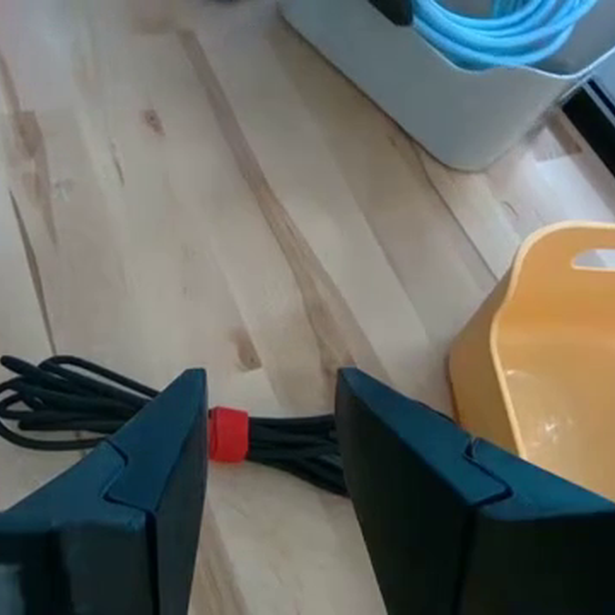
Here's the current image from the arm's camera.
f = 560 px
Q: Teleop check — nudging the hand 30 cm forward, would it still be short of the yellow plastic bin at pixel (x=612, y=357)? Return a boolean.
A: False
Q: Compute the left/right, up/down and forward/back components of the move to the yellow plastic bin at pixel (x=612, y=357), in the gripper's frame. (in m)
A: right: 0.188, then down: 0.071, then forward: 0.163
